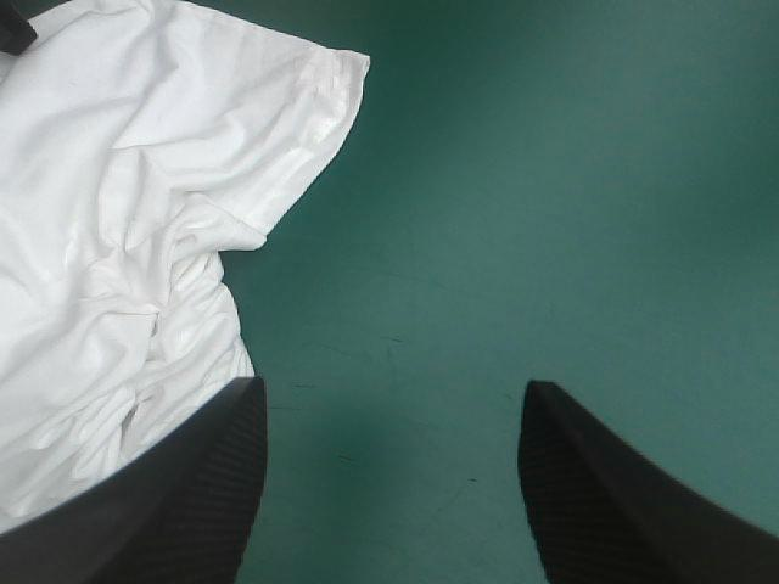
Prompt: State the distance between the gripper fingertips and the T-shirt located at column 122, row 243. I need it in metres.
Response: 0.290

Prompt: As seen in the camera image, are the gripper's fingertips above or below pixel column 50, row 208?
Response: below

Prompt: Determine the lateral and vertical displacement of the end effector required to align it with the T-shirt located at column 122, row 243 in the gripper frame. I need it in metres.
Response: left by 0.160; down by 0.043

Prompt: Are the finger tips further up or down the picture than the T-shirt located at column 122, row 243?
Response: down

